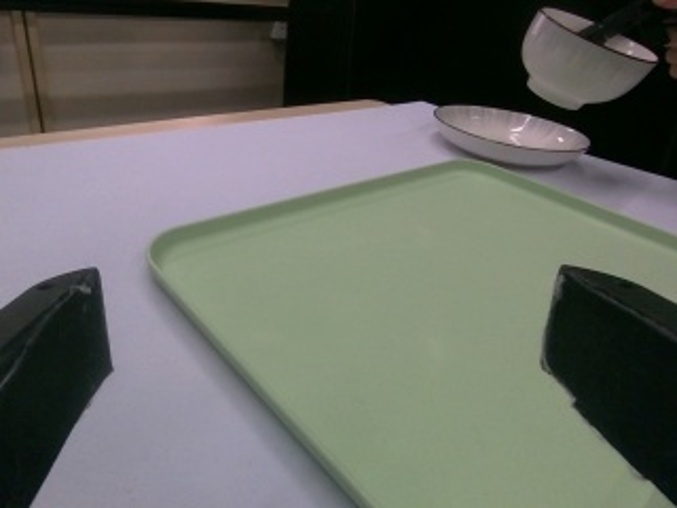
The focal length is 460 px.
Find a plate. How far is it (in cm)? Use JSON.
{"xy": [513, 132], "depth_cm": 60.0}
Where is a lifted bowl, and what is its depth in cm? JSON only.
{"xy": [582, 60], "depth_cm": 41.1}
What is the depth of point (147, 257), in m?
0.26
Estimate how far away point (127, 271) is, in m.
0.27
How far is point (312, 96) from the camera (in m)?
1.42
